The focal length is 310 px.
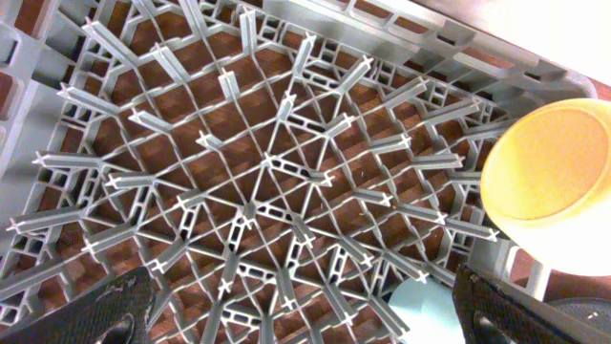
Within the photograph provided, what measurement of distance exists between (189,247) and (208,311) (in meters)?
0.07

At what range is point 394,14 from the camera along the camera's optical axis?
0.898 ft

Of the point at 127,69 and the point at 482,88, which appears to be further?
the point at 482,88

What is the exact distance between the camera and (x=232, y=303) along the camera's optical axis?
0.32 meters

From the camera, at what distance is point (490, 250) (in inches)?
13.05

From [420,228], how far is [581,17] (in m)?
0.27

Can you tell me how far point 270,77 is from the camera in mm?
328

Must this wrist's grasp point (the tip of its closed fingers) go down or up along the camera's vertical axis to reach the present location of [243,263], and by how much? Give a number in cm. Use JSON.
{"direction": "down", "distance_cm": 6.1}

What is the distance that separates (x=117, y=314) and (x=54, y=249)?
0.31 metres

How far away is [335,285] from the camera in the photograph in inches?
13.20

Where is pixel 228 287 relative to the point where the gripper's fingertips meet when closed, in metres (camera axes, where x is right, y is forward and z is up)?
(-0.074, 0.207, -0.078)

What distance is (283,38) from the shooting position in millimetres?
333

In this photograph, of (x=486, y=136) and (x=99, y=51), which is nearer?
(x=99, y=51)

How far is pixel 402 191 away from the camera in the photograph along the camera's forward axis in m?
0.35

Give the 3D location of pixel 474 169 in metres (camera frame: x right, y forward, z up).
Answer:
(0.199, 0.363, 0.004)

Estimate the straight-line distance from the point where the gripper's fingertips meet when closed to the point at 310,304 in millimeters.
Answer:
269

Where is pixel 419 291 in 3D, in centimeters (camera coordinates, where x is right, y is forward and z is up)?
(11.5, 31.3, -12.1)

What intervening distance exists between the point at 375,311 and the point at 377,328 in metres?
0.04

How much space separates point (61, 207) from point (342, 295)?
0.944 feet

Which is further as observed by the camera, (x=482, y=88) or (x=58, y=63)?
(x=482, y=88)

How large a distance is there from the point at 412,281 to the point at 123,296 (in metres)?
0.31

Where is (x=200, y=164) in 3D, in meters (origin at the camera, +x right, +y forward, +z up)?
(-0.112, 0.327, 0.008)

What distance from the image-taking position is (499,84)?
0.33 metres

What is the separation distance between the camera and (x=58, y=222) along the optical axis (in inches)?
10.65

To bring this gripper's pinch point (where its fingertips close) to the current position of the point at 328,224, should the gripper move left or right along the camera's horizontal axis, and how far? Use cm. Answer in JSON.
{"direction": "right", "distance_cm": 2.6}
